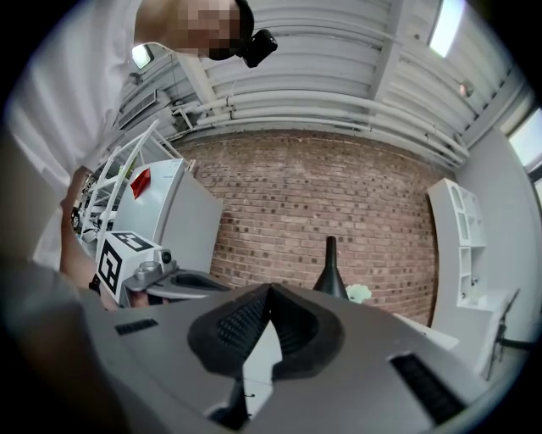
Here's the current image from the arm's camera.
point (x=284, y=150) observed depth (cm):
124.1
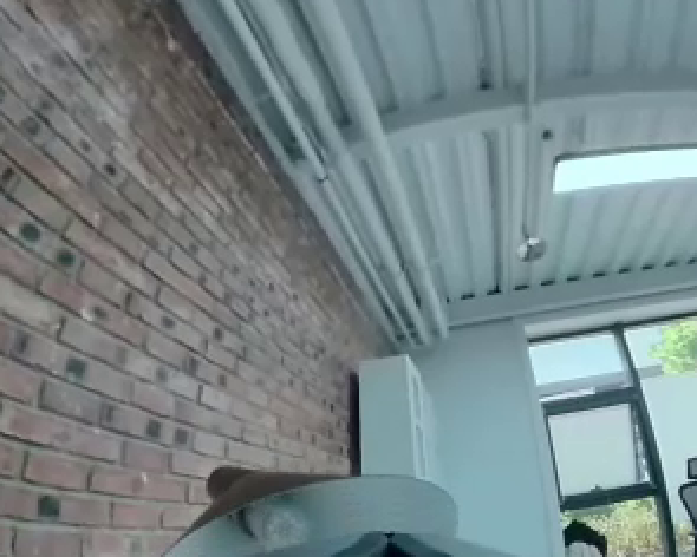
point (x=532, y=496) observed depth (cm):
213.6
